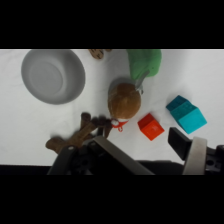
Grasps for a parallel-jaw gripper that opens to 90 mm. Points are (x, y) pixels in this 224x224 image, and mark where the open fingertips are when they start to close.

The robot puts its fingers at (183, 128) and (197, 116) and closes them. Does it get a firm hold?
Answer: No

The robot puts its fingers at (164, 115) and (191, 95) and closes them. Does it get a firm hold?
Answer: No

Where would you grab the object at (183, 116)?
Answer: [[171, 122], [200, 109]]

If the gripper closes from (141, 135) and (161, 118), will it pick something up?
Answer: Yes

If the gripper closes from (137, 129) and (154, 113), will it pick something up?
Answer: Yes

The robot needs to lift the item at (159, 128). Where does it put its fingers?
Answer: [[140, 132], [159, 118]]

